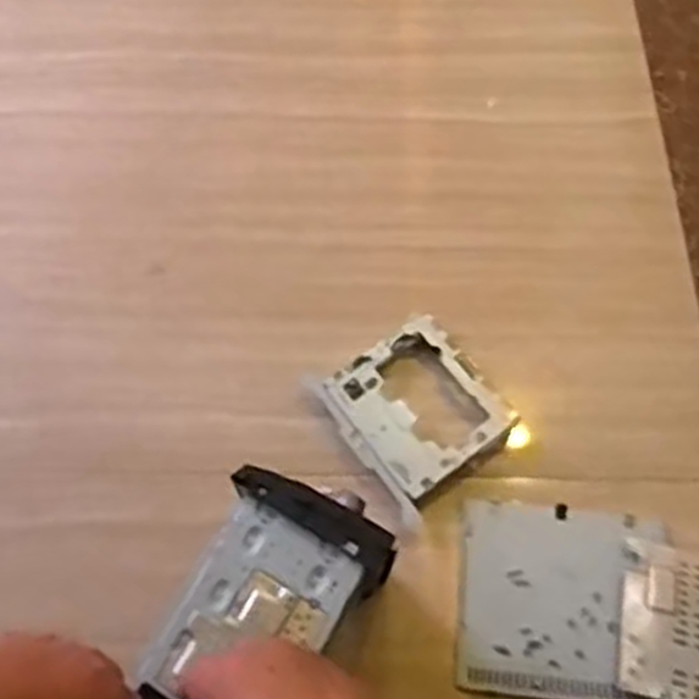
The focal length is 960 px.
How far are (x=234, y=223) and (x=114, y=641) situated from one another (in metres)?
0.428

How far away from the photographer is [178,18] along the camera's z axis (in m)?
1.173

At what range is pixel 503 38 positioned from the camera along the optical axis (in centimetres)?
116.3

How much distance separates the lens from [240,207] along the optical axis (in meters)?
1.039

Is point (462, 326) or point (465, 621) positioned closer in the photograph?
point (465, 621)

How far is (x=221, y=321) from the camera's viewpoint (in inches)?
38.53

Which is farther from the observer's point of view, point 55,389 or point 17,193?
point 17,193

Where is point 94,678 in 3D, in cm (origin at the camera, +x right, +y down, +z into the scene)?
(-13.7, 17.4, 54.6)

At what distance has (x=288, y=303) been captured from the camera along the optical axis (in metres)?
0.985

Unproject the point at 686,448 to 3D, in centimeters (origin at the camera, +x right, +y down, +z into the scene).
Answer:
(31.4, 8.8, 92.4)

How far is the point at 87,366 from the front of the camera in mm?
954

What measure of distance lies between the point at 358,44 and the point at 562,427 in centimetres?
54.0

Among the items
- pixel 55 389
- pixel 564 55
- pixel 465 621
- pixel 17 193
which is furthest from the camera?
pixel 564 55

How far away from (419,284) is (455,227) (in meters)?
0.083

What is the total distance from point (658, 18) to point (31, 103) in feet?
2.554

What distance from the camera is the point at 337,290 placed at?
3.253 feet

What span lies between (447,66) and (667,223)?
0.325 m

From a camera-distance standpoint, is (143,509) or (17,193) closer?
(143,509)

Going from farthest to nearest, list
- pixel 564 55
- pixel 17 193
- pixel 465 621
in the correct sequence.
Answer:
pixel 564 55 > pixel 17 193 > pixel 465 621

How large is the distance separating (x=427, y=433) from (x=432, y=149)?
0.345 metres

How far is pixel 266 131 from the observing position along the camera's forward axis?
1.086 m

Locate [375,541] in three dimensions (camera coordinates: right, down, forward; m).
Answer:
(0.017, 0.127, 0.679)

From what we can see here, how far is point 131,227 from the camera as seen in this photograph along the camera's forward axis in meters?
1.023
